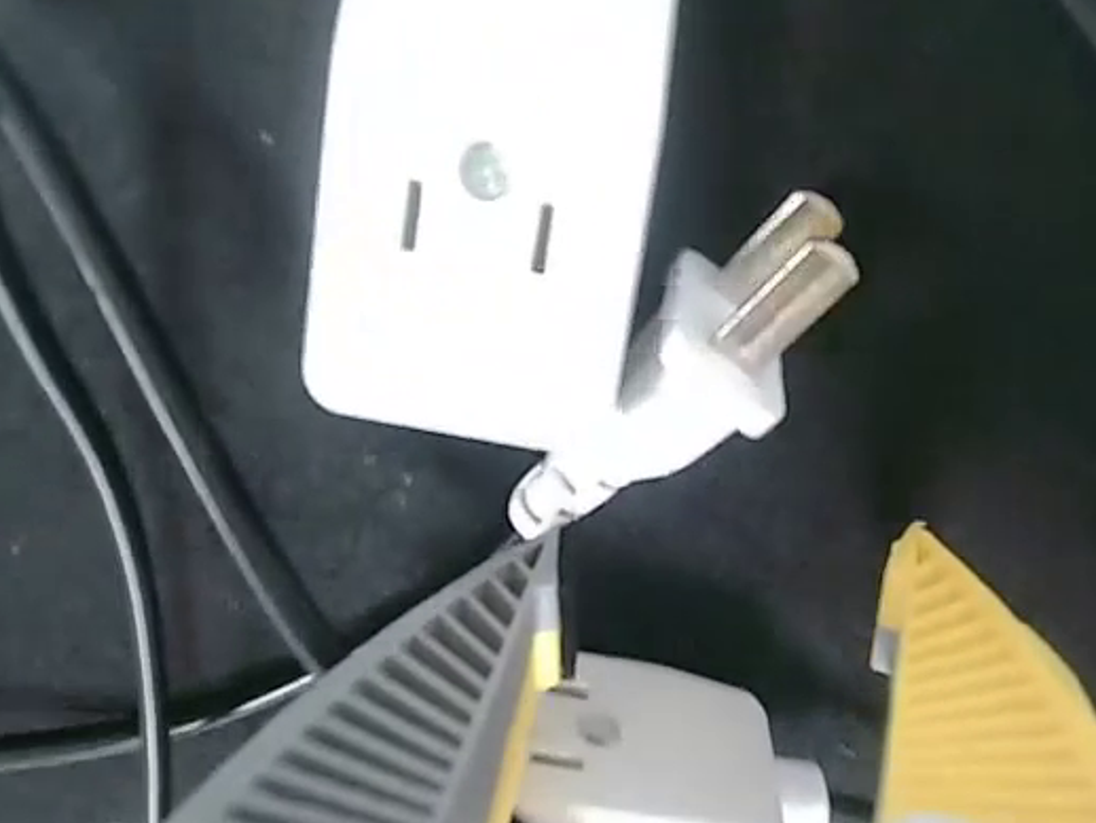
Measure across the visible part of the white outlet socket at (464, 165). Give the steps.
True span ≈ 2.9 cm
Edges: (324, 149), (650, 187)
Apparent span = sqrt((650 - 324)^2 + (187 - 149)^2) = 328 px
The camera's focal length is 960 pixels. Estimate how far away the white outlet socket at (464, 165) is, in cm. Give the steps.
Distance from the camera = focal length * true span / apparent span = 960 * 2.9 / 328 = 8.5 cm
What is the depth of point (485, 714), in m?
0.093
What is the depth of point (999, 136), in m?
0.104
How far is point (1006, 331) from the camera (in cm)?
11.3
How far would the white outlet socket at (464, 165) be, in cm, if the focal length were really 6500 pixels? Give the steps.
Distance from the camera = focal length * true span / apparent span = 6500 * 2.9 / 328 = 57.5 cm
